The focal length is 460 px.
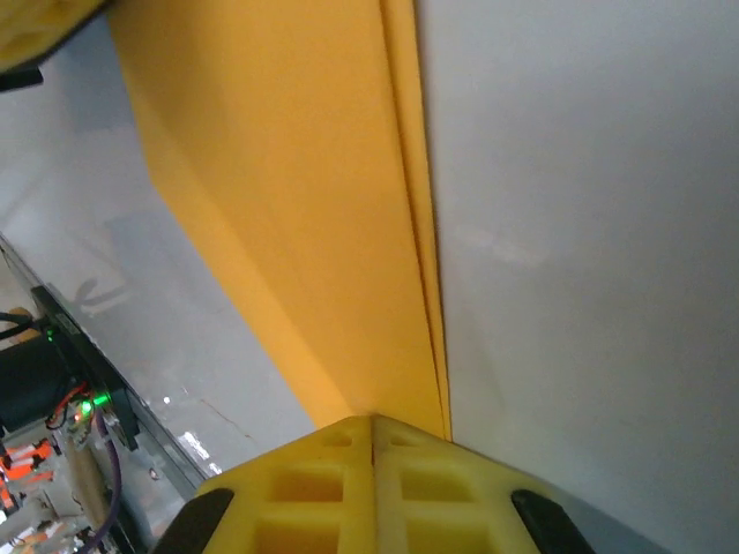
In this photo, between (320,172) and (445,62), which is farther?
(320,172)

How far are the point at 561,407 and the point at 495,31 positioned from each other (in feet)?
0.154

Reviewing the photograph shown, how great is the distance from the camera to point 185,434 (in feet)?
0.741

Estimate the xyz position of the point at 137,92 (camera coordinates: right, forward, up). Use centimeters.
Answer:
(-5.9, 11.5, 4.7)

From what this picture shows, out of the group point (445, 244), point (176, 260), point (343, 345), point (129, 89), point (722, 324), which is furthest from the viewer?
point (176, 260)

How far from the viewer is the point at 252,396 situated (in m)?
0.139

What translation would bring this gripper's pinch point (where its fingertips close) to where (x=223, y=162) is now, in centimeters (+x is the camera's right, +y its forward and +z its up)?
(-3.2, 0.3, 5.8)

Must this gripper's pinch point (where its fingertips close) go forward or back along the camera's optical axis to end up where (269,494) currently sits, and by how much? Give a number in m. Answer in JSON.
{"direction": "back", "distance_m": 0.028}

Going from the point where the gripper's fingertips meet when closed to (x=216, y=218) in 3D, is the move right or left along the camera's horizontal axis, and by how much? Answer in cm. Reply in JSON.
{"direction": "left", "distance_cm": 3.8}

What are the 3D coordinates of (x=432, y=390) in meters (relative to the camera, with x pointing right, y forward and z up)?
(0.011, 0.077, -0.019)

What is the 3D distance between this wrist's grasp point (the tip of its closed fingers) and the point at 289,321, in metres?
0.032

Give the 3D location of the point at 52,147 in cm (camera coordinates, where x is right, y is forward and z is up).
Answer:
(-14.0, 20.0, 5.8)

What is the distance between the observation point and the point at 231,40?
0.079m

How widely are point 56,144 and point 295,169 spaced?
171 mm

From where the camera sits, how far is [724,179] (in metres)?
0.039

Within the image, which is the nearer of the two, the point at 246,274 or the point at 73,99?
the point at 246,274

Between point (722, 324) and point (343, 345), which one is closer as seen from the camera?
point (722, 324)

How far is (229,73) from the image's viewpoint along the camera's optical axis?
8.3 centimetres

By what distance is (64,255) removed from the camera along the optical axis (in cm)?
28.1

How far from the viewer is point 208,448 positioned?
20.4 cm

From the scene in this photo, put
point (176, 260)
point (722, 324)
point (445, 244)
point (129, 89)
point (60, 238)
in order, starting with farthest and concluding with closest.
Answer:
point (60, 238) > point (176, 260) > point (129, 89) > point (445, 244) > point (722, 324)

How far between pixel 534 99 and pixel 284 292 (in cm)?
6.7

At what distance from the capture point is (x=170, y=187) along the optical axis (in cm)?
12.3

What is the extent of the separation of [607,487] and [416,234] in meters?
0.043

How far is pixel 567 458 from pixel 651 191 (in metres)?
0.039

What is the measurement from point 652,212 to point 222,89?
7.6 centimetres

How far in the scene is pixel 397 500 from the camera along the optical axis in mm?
62
